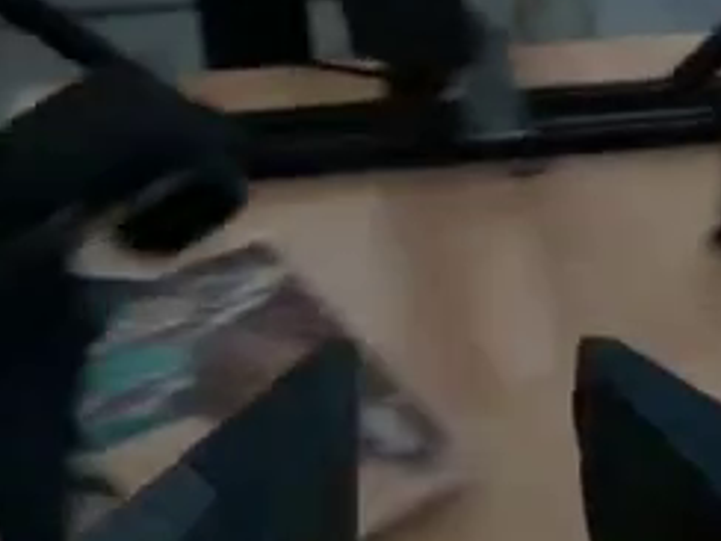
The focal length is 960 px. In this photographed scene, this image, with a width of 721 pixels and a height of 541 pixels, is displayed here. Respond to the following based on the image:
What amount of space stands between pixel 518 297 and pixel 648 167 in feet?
0.616

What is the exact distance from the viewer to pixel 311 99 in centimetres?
82.9

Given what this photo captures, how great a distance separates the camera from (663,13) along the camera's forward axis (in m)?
2.401

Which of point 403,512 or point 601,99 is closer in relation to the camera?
point 403,512

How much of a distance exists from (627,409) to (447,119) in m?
0.692

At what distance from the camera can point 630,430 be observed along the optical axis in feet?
0.278

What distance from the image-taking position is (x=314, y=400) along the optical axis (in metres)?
0.087

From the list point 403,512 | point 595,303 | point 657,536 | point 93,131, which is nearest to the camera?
point 657,536

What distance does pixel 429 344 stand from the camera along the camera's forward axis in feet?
1.977

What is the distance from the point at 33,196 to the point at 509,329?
0.432 metres

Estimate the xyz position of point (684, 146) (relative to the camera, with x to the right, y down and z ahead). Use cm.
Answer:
(26.0, -10.0, 75.6)

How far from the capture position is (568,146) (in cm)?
75.9

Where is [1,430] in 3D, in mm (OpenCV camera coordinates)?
(-78, 34, 211)

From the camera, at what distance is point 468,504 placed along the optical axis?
1.665ft

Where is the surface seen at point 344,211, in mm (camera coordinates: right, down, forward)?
(-12, -45, 719)

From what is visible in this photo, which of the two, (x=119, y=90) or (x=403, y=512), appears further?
(x=403, y=512)

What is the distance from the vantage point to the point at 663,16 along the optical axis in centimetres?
240.1

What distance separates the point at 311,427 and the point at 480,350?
20.51 inches

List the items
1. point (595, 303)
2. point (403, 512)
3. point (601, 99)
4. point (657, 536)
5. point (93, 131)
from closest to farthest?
point (657, 536) < point (93, 131) < point (403, 512) < point (595, 303) < point (601, 99)

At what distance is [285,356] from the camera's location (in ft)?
1.839

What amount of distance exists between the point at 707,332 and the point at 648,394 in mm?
541

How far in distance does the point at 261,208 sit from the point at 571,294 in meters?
0.245
